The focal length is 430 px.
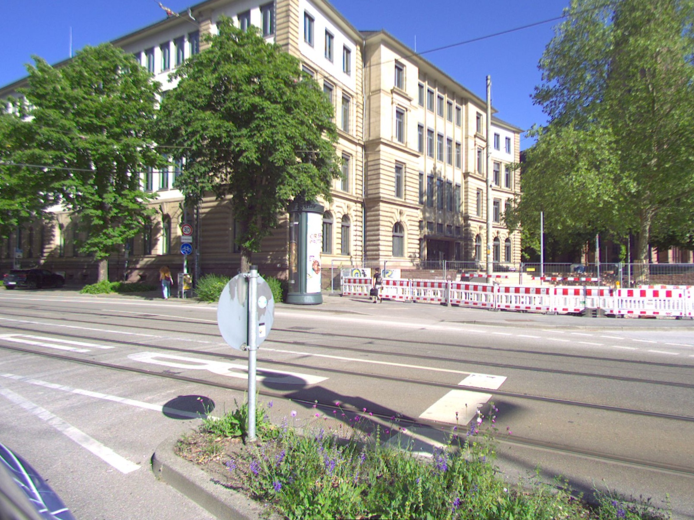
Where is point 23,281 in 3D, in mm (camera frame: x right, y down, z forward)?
(-23130, 1511, 32197)

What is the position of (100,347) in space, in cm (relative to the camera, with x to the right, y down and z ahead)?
(-467, 162, 847)

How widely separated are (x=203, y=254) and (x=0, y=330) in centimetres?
1917

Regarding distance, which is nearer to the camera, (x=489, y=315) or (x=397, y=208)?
(x=489, y=315)

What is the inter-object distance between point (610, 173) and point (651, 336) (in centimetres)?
1854

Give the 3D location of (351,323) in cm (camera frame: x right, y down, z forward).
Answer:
(14, 185, 1307)

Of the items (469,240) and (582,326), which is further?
(469,240)

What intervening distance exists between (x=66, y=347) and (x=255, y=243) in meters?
12.2

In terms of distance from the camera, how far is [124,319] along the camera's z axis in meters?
13.7

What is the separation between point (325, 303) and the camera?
20.1 metres

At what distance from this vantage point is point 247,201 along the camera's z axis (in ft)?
67.4

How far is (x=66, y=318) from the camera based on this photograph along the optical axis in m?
14.0

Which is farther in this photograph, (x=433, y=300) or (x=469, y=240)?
(x=469, y=240)

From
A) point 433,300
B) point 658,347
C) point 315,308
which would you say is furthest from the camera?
point 433,300

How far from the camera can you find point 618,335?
10634 millimetres

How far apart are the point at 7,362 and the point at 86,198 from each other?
2046 cm

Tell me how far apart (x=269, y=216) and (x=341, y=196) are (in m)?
11.8

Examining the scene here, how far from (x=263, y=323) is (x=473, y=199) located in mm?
36855

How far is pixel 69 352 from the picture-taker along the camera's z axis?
8.08 meters

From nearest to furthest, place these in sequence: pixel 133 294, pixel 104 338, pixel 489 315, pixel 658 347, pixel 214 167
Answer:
pixel 658 347 < pixel 104 338 < pixel 489 315 < pixel 214 167 < pixel 133 294

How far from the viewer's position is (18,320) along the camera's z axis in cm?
1360

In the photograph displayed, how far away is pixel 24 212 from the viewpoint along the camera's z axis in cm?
3603

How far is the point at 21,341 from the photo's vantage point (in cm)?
943
